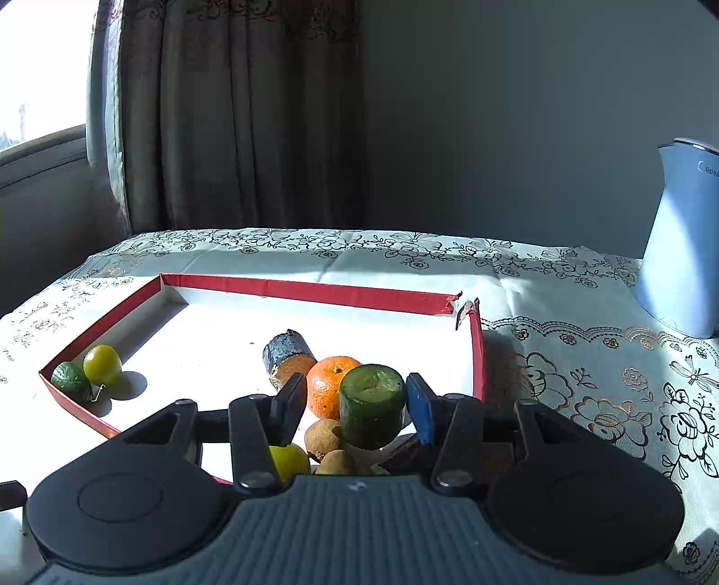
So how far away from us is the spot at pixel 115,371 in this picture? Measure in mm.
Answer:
211 mm
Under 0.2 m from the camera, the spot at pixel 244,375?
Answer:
no
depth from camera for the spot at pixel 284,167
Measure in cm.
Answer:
89 cm
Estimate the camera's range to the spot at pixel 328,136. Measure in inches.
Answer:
41 in
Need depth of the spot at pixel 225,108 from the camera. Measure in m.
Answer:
0.69 m
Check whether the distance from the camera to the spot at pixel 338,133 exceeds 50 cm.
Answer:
yes
